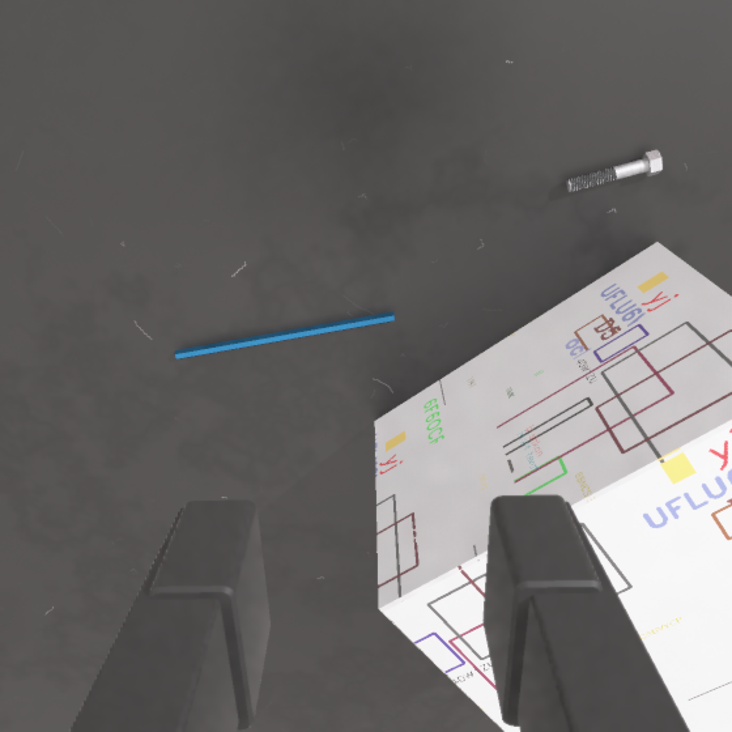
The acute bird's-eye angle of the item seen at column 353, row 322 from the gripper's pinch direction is 10°.
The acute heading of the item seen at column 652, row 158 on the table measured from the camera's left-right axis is 16°.
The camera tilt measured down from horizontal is 63°.
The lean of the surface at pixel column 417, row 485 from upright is 0°.
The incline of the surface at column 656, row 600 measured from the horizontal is 0°.
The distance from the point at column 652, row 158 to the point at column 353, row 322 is 4 in.
